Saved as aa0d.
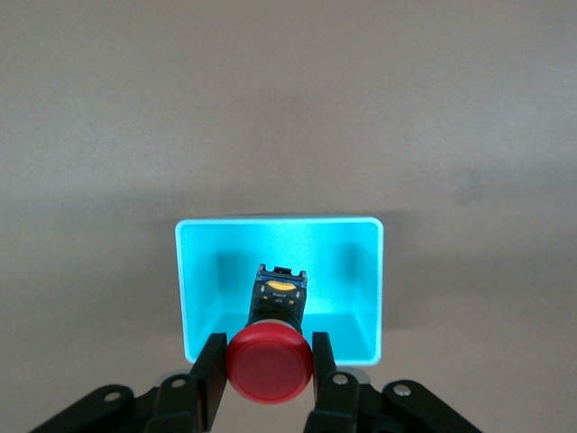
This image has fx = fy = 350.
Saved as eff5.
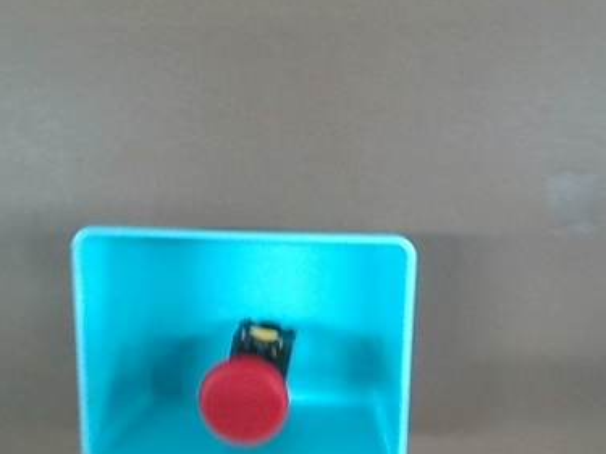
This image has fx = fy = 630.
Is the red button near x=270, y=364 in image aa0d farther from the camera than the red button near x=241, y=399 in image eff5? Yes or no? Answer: No
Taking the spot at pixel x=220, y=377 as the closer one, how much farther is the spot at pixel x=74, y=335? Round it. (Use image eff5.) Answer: Roughly 9 centimetres
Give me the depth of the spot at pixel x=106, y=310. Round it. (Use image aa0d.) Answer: Roughly 33 centimetres
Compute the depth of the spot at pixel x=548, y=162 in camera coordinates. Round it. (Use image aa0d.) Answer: Roughly 29 centimetres
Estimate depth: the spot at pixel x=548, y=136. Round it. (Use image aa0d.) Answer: Roughly 29 centimetres
